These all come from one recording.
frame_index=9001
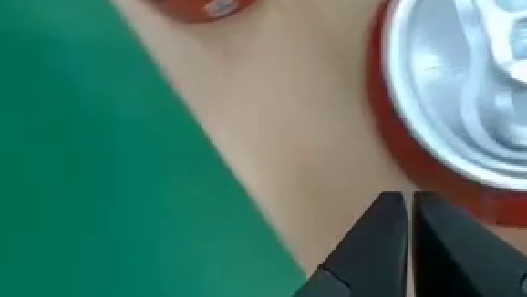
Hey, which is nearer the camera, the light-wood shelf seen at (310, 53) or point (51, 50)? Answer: the light-wood shelf seen at (310, 53)
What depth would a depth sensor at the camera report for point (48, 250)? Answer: approx. 305mm
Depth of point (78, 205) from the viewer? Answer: approx. 305mm
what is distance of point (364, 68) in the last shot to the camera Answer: approx. 237mm
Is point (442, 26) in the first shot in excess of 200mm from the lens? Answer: no
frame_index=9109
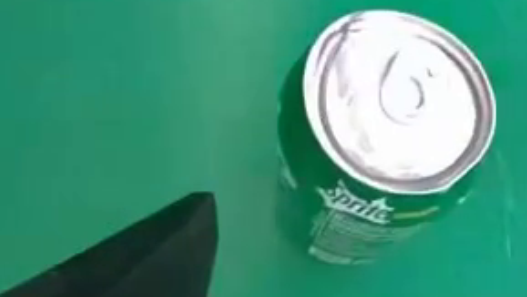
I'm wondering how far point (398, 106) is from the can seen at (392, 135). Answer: approx. 8mm
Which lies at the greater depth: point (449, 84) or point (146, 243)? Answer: point (449, 84)
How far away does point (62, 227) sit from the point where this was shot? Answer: approx. 270mm
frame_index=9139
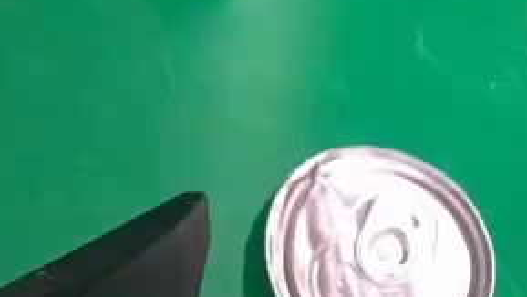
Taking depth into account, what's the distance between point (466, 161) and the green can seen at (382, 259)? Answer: approx. 166mm
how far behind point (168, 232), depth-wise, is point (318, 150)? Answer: approx. 193mm
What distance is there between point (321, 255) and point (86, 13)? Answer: approx. 230mm
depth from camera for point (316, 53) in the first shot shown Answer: approx. 242mm
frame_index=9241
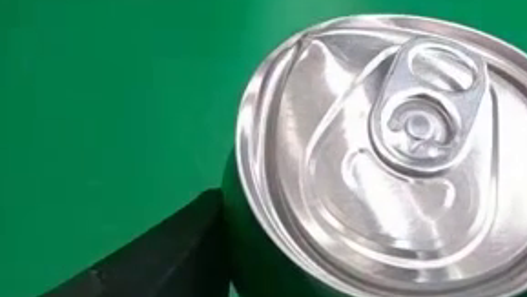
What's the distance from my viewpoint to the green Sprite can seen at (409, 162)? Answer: approx. 85mm
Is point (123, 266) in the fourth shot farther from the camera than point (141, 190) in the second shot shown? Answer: no
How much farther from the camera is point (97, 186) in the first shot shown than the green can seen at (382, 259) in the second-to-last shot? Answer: 171mm
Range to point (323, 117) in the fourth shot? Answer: approx. 92mm
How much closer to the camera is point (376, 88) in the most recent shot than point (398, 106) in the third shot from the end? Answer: 61mm
